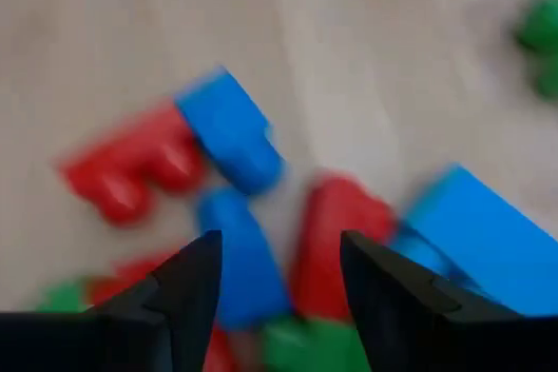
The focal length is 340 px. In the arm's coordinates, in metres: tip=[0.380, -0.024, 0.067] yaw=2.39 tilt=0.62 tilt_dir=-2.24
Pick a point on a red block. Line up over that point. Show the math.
Red block: at (342, 209)
Going straight down, the gripper lands at: (278, 254)
Gap right in the image ≈ 0.029 m
Gap up in the image ≈ 0.019 m
Image right, in the arm's axes = (cos(yaw), sin(yaw)) = (cos(2.39), sin(2.39)) = (-0.731, 0.683)
Image up, in the arm's axes = (-sin(yaw), cos(yaw)) = (-0.683, -0.731)
Move = gap right × image right + gap up × image up = 0.029 × (-0.731, 0.683) + 0.019 × (-0.683, -0.731) = (-0.034, 0.006) m
New position = tip + move = (0.380, -0.024) + (-0.034, 0.006) = (0.346, -0.018) m
Distance to move = √((-0.034)² + 0.006²) = 0.035 m
Already lined up (within 0.02 m)? 0.035 ≥ 0.02, so no
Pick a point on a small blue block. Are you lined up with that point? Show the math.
Small blue block: at (254, 301)
Going straight down, the gripper lands at: (278, 254)
Gap right in the image ≈ -0.011 m
Gap up in the image ≈ -0.022 m
Image right, in the arm's axes = (cos(yaw), sin(yaw)) = (cos(2.39), sin(2.39)) = (-0.731, 0.683)
Image up, in the arm's axes = (-sin(yaw), cos(yaw)) = (-0.683, -0.731)
Move = gap right × image right + gap up × image up = -0.011 × (-0.731, 0.683) + (-0.022) × (-0.683, -0.731) = (0.023, 0.009) m
New position = tip + move = (0.380, -0.024) + (0.023, 0.009) = (0.403, -0.015) m
Distance to move = √(0.023² + 0.009²) = 0.025 m
Lined up (within 0.02 m)? 0.025 ≥ 0.02, so no
